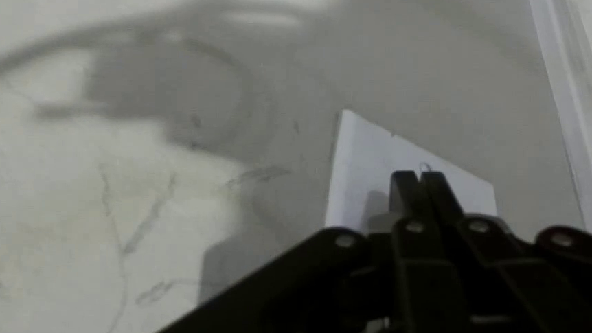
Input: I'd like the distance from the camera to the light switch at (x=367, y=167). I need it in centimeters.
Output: 18.8 centimeters
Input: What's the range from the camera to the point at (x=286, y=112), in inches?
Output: 7.4 inches
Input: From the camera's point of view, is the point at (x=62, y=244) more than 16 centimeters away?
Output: no
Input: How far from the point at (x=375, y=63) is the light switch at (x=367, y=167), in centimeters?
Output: 6.5 centimeters
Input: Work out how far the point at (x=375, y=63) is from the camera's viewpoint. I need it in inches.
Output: 9.1 inches
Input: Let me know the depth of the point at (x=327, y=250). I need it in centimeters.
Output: 11.6 centimeters
